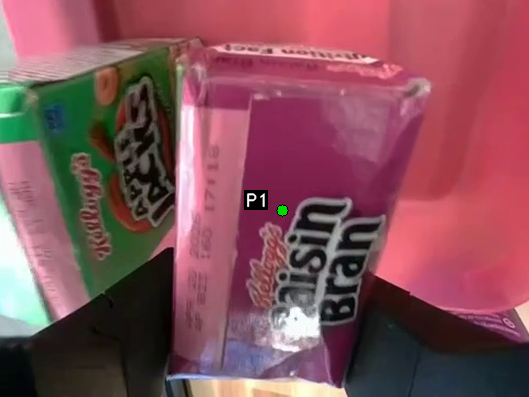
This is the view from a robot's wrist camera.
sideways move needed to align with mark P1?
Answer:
3 mm to the right
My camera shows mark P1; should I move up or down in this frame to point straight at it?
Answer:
Up
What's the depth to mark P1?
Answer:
~68 mm
